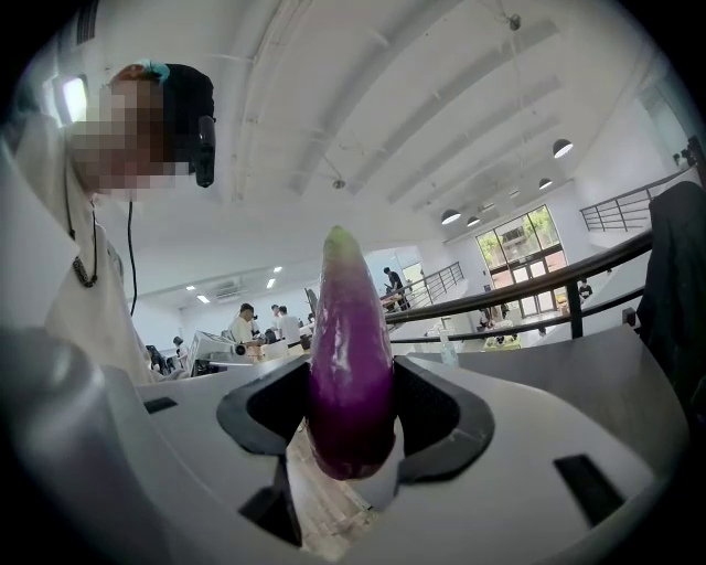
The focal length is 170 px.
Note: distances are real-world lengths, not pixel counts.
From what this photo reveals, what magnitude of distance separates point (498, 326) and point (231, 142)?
8694mm

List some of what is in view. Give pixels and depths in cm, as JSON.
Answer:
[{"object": "eggplant", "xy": [350, 352], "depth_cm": 8.3}]

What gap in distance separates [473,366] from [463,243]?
706.2cm

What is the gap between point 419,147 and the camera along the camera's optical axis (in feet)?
9.631

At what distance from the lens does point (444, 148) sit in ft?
10.027

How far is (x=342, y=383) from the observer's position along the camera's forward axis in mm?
77

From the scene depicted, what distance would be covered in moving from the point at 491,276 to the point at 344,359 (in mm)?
7906

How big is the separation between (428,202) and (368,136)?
318.8cm

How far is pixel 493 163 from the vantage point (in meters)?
3.368

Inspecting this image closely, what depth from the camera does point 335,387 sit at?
7.7 centimetres

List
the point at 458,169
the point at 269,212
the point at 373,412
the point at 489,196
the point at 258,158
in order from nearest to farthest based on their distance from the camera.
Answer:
the point at 373,412 < the point at 258,158 < the point at 269,212 < the point at 458,169 < the point at 489,196

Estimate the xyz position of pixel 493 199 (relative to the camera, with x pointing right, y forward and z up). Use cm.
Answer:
(490.3, 454.8, 273.6)

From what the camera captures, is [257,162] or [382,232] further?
[382,232]

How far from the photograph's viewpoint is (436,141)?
2.833 metres

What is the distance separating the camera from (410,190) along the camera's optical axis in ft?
13.895

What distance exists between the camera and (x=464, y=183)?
4.242 meters

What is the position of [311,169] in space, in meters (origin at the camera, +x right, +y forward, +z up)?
(-0.767, 2.638, 1.923)

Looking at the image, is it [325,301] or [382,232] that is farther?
[382,232]
